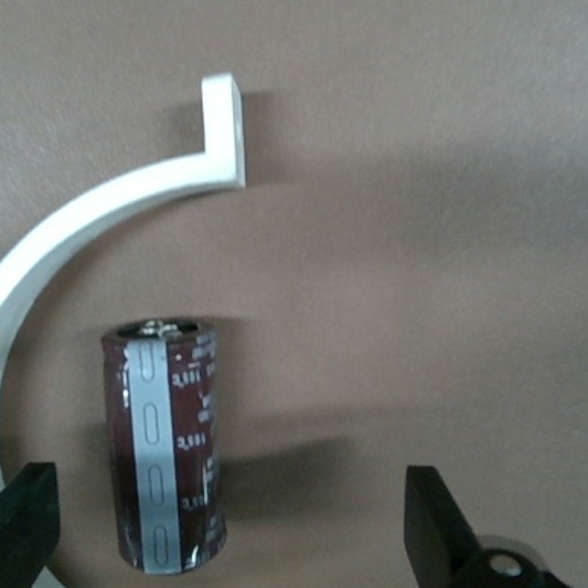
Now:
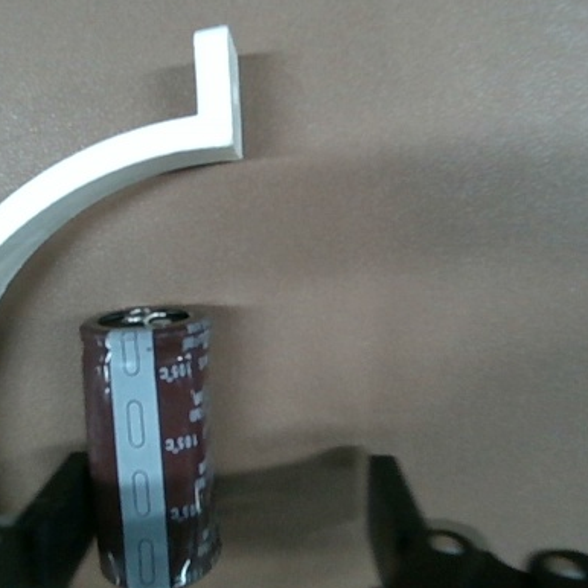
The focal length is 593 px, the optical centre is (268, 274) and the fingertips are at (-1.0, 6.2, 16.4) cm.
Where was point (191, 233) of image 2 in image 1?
[199, 253]
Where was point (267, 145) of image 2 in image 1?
[267, 174]
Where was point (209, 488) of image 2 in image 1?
[216, 480]
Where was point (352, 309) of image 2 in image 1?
[346, 320]
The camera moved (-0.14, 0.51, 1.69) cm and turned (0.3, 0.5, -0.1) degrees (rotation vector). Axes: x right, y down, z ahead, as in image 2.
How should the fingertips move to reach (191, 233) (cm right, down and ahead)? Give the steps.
Same point in image 1: (199, 253)
Lens distortion: small
Corrected for the turn = (199, 253) rotated by (-0.3, -0.5, 0.1) degrees = (194, 256)
Disparity in y = 256 − 233 = 23 px
Pixels from centre = 256 − 274 = -18 px
Depth = (focal length × move down − pixels from centre × move ahead) ÷ disparity = (593 × 0.51 − (-18) × 1.69) ÷ 23 = (302.43 − (-30.42)) ÷ 23 = 332.85 ÷ 23 = 14.5 cm
Right of the camera = (x − centre x) × depth ÷ focal length = (191 − 268) × 14.5 ÷ 593 = -1.9 cm
Down from the camera = (y − centre y) × depth ÷ focal length = (233 − 274) × 14.5 ÷ 593 = -1.0 cm
Offset = (right, down, depth) − fingertips = (-1.9, -1.0, 14.5) − (-1.0, 6.2, 16.4) = (-0.9, -7.2, -1.9) cm
If I closed now, would that point be between the fingertips? no
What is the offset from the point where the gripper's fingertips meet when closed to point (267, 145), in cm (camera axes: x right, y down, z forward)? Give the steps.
Same point in image 1: (267, 174)
Lens distortion: small
Corrected for the turn = (267, 174) rotated by (-0.3, -0.5, 0.1) degrees = (262, 177)
Disparity in y = 177 − 145 = 32 px
Pixels from centre = 177 − 274 = -97 px
Depth = (focal length × move down − pixels from centre × move ahead) ÷ disparity = (593 × 0.51 − (-97) × 1.69) ÷ 32 = (302.43 − (-163.93)) ÷ 32 = 466.36 ÷ 32 = 14.6 cm
Right of the camera = (x − centre x) × depth ÷ focal length = (267 − 268) × 14.6 ÷ 593 = 0.0 cm
Down from the camera = (y − centre y) × depth ÷ focal length = (145 − 274) × 14.6 ÷ 593 = -3.2 cm
Offset = (right, down, depth) − fingertips = (0.0, -3.2, 14.6) − (-1.0, 6.2, 16.4) = (1.0, -9.4, -1.8) cm
If I closed now, would that point be between the fingertips? no
